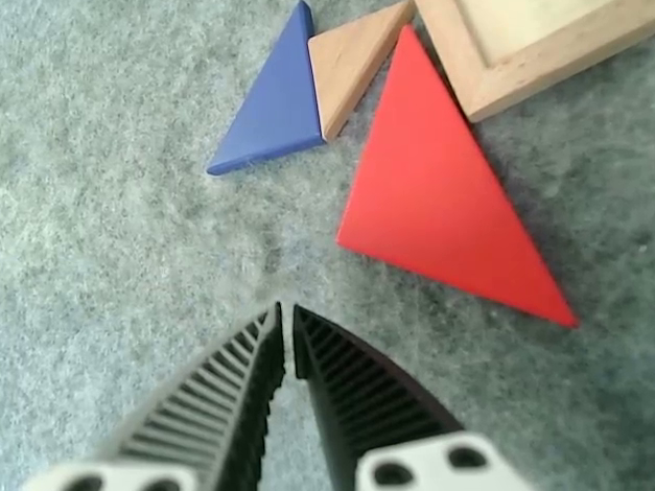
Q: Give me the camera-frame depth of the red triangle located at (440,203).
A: 11.8 centimetres
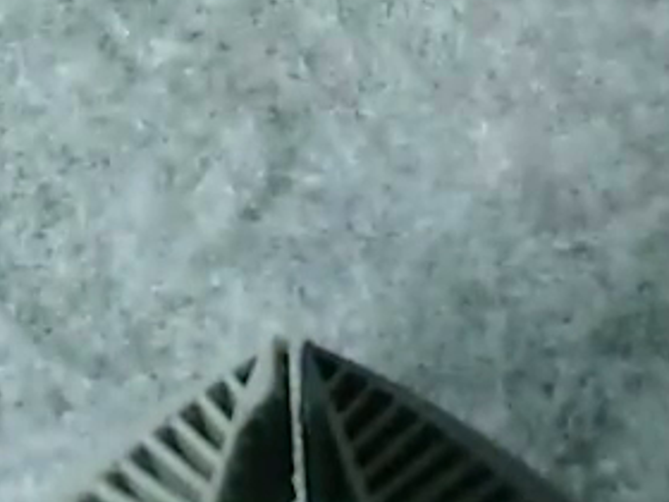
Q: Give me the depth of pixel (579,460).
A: 15.9 centimetres
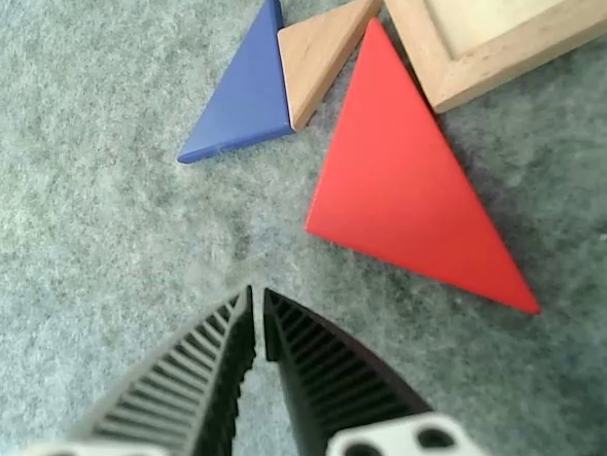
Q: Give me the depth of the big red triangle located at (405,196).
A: 11.9 centimetres
